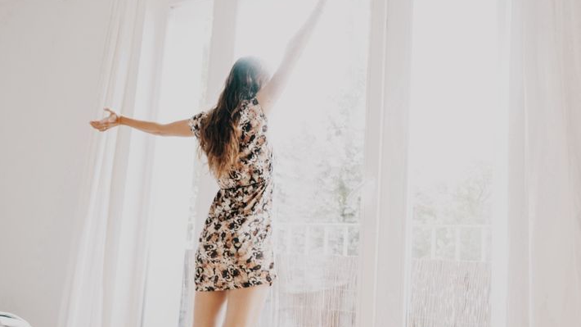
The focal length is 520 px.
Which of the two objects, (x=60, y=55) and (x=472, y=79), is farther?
(x=60, y=55)

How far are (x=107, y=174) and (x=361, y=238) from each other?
61.4 inches

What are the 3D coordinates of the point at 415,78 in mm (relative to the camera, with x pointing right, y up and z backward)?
(540, 366, -2280)

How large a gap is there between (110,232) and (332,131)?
1.40m

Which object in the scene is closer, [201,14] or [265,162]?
[265,162]

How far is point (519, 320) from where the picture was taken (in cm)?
170

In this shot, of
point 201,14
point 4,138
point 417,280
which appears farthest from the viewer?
point 4,138

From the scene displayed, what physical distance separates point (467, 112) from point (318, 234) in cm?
85

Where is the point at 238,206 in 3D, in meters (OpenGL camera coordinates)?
(-0.19, -0.16, -1.89)

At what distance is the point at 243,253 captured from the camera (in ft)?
5.98

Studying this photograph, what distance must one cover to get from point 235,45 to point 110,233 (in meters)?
1.27

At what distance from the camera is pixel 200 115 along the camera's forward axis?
80.3 inches

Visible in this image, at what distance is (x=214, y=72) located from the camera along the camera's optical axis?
2.87m

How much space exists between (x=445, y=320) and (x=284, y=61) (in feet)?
3.96

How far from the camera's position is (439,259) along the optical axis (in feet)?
6.95

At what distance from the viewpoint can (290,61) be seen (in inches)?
74.4

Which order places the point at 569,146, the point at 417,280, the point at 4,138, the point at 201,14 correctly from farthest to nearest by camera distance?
the point at 4,138, the point at 201,14, the point at 417,280, the point at 569,146

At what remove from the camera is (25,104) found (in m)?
3.70

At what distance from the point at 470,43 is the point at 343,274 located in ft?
3.76

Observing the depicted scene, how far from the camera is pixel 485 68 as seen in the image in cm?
221

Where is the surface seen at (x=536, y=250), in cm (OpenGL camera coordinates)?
(81, -29, -170)

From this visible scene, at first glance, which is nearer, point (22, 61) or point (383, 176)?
point (383, 176)

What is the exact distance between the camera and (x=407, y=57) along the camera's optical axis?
226 cm
